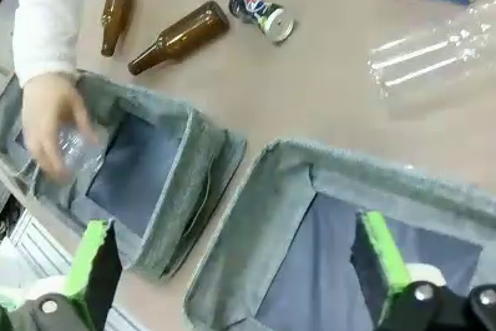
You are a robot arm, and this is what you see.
width across the brown bottle at pixel <206, 23>:
6 cm
the brown bottle at pixel <206, 23> depth from viewpoint:
72 cm
